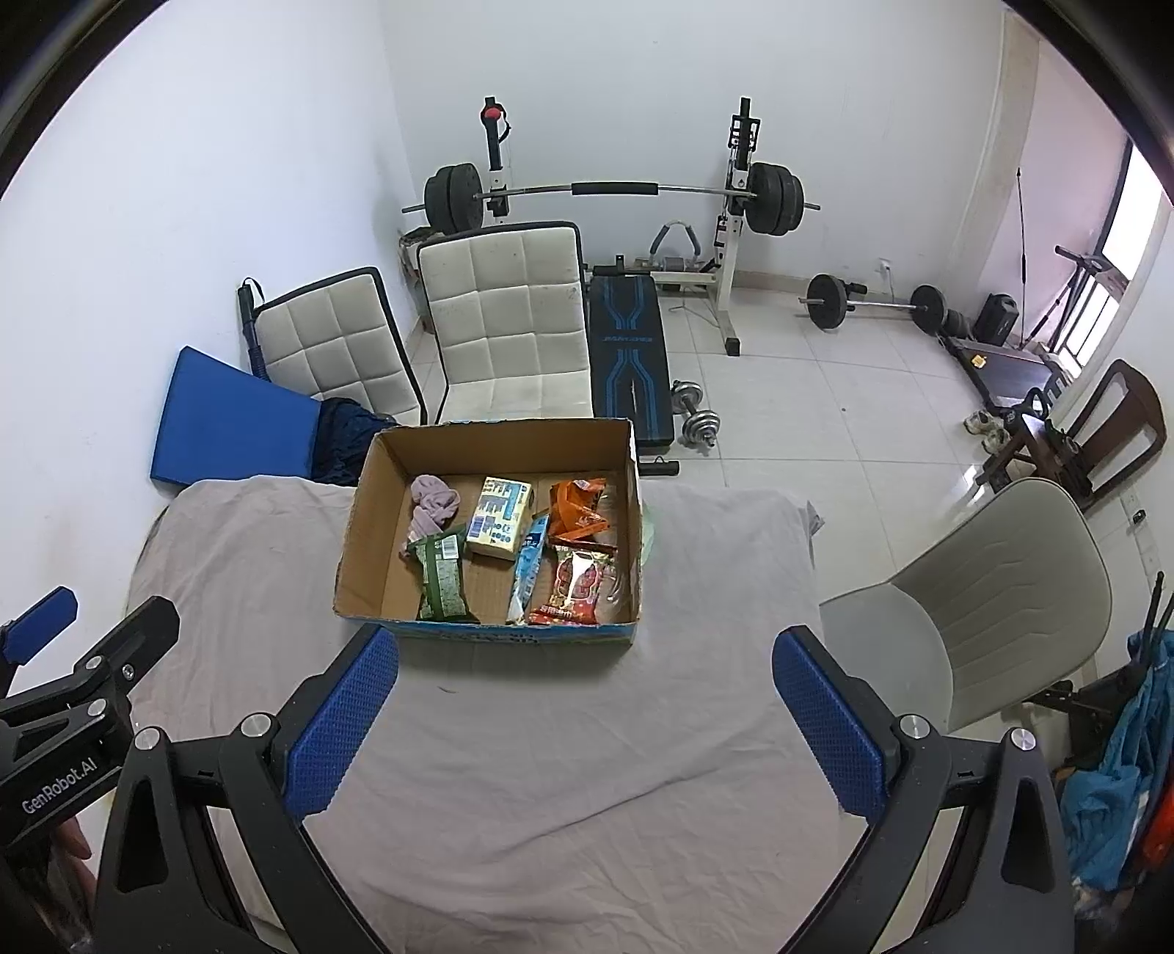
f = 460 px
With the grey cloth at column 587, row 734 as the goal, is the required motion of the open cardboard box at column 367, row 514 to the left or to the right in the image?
right
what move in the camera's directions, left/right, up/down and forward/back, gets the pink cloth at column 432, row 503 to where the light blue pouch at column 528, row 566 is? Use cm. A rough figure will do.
13 to the right, 7 down, 2 back
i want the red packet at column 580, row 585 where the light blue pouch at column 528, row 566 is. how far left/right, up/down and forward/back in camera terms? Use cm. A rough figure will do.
6 to the left, 2 up, 3 forward
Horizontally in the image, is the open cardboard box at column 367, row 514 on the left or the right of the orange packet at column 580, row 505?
left
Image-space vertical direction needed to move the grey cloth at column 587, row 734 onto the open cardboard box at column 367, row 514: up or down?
up
